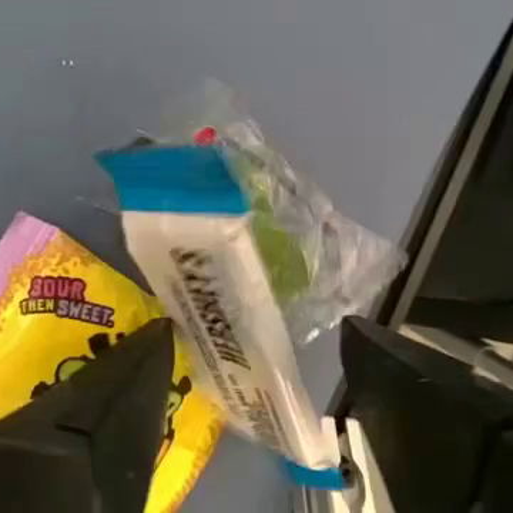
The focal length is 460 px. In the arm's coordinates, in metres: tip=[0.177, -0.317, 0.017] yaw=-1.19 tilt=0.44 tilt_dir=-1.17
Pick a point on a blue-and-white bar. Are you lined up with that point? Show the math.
Blue-and-white bar: at (227, 308)
Where the gripper would land: (251, 341)
Error right in the picture ~ -0.014 m
Error up in the picture ~ 0.018 m
Picture right, in the arm's axes = (cos(yaw), sin(yaw)) = (cos(-1.19), sin(-1.19)) = (0.372, -0.928)
Picture up, in the arm's axes = (-sin(yaw), cos(yaw)) = (0.928, 0.372)
Move = error right * picture right + error up * picture up = -0.014 * (0.372, -0.928) + 0.018 * (0.928, 0.372) = (0.011, 0.020) m
New position = tip + move = (0.177, -0.317) + (0.011, 0.020) = (0.188, -0.297) m
Distance to move = sqrt(0.011**2 + 0.020**2) = 0.023 m
Lined up (within 0.02 m)? 0.023 >= 0.02, so no
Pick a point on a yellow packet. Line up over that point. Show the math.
Yellow packet: at (20, 355)
Where the gripper would land: (251, 341)
Error right in the picture ~ -0.051 m
Error up in the picture ~ 0.007 m (as if seen from straight overhead; perspective puts the point's pixel below the landing spot)
Picture right, in the arm's axes = (cos(yaw), sin(yaw)) = (cos(-1.19), sin(-1.19)) = (0.372, -0.928)
Picture up, in the arm's axes = (-sin(yaw), cos(yaw)) = (0.928, 0.372)
Move = error right * picture right + error up * picture up = -0.051 * (0.372, -0.928) + 0.007 * (0.928, 0.372) = (-0.012, 0.050) m
New position = tip + move = (0.177, -0.317) + (-0.012, 0.050) = (0.165, -0.267) m
Distance to move = sqrt((-0.012)**2 + 0.050**2) = 0.051 m
Lined up already (within 0.02 m)? 0.051 >= 0.02, so no
